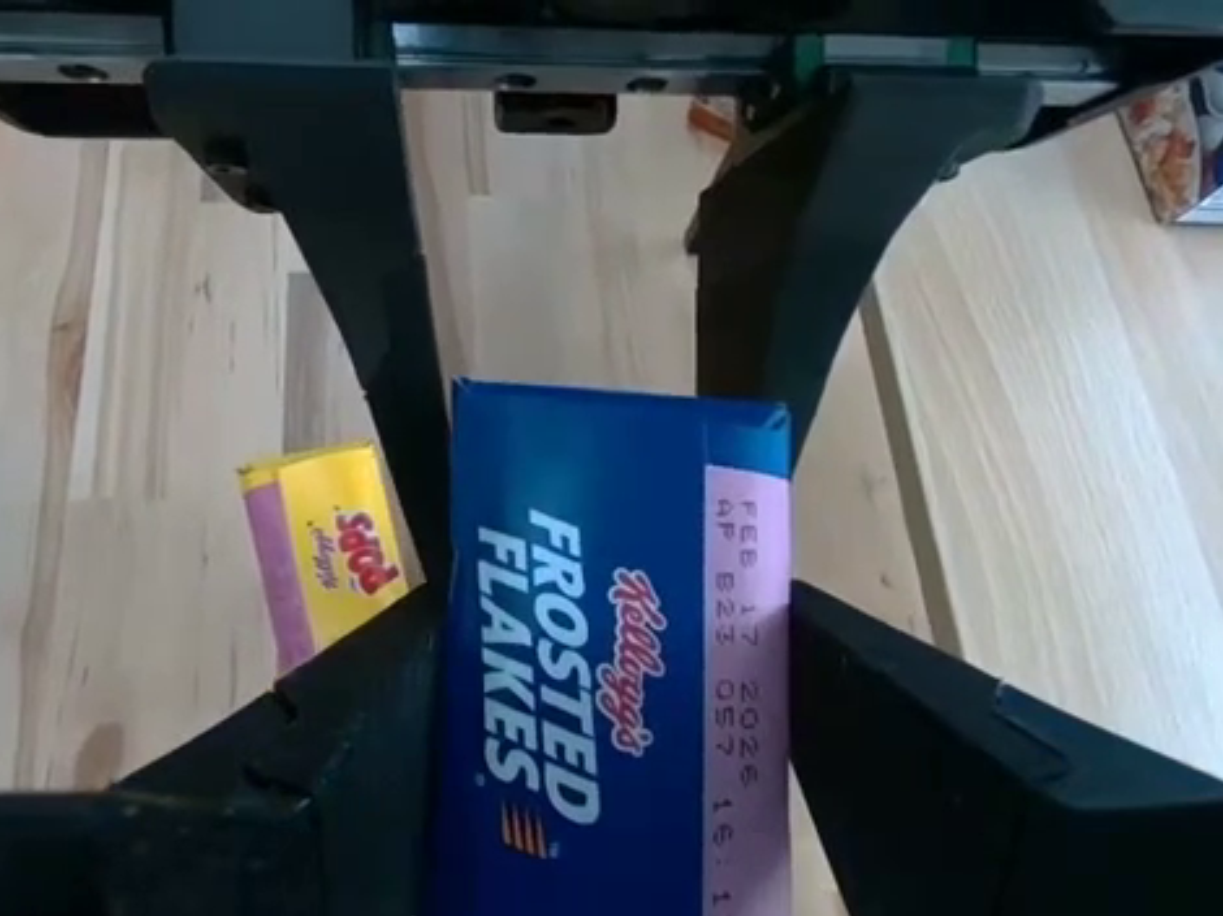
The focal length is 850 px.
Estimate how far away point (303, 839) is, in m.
0.058
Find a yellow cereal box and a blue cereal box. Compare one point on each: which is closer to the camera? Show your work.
Yellow cereal box: pixel (313, 495), depth ≈ 24.2 cm
Blue cereal box: pixel (610, 818), depth ≈ 9.0 cm
Depths: 9.0 < 24.2
Answer: blue cereal box
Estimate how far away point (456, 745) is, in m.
0.092
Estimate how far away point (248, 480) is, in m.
0.245
